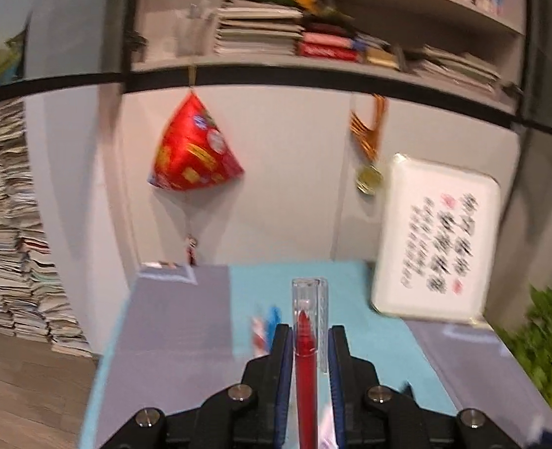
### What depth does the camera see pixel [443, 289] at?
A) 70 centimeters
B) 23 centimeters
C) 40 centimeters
C

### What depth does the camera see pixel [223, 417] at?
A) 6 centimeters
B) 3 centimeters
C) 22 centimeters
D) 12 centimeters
A

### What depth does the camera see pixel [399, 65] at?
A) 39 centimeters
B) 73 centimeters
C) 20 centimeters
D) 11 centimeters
B

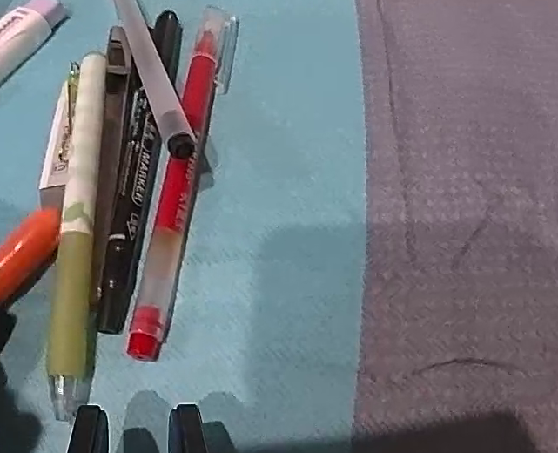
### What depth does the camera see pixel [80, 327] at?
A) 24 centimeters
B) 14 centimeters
B

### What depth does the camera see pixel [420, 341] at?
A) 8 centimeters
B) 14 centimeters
B

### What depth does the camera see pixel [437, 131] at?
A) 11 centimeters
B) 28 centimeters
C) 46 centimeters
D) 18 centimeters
D

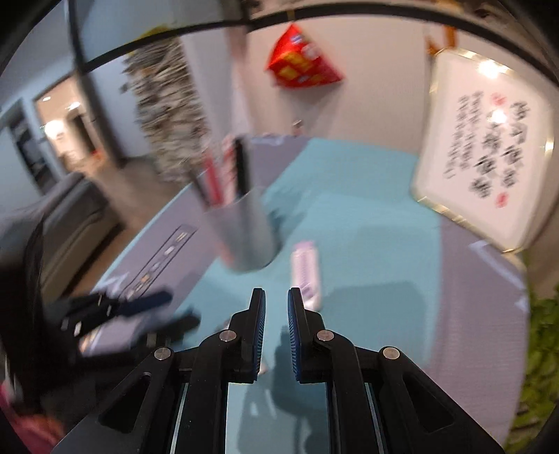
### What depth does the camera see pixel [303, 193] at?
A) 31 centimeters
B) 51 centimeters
A

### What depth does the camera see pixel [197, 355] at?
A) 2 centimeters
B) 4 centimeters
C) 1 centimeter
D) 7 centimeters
D

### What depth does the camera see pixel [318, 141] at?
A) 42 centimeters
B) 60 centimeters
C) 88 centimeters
A

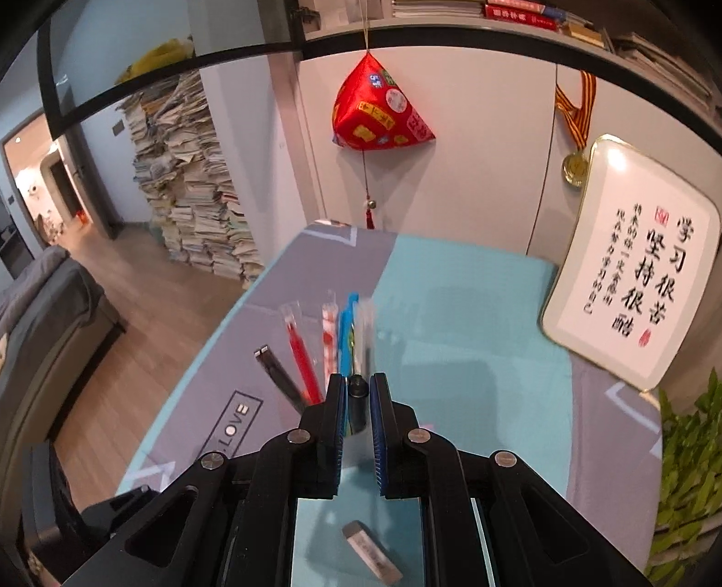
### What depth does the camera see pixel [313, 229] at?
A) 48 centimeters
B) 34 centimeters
A

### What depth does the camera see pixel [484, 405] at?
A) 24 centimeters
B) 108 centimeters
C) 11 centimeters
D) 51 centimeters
A

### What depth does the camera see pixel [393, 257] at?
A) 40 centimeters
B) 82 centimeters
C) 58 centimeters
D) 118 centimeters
A

